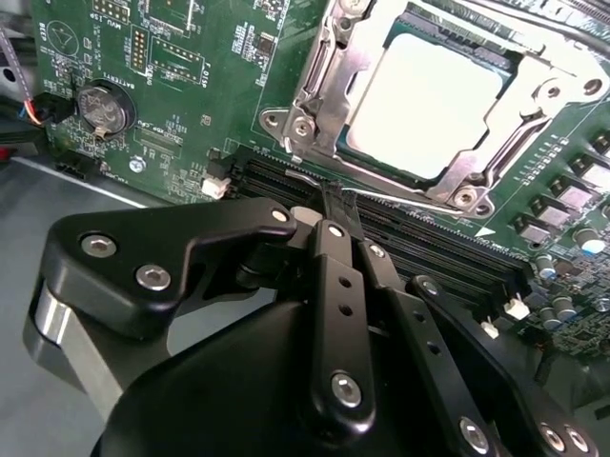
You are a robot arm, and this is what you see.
- Please compare the surface at (x=477, y=435) and the coin battery near (x=101, y=107) and say which is nearer to the camera.
- Pretty sure it's the surface at (x=477, y=435).
- Estimate the distance from the camera to the cpu cover near (x=320, y=89).
- Estimated at 131 mm.
- How far is the surface at (x=580, y=276) from me, looking through this camera?
- Around 172 mm.
- Which is closer to where the photo was taken from, the surface at (x=538, y=183) or the surface at (x=43, y=396)?
- The closer one is the surface at (x=43, y=396).
- Find the distance between the surface at (x=441, y=22) and the camera.
- Close to 114 mm.
- Tell me the distance between the camera and the surface at (x=102, y=352).
- Around 66 mm.
- What's the range from the camera to the surface at (x=517, y=327)?
- Maybe 201 mm.
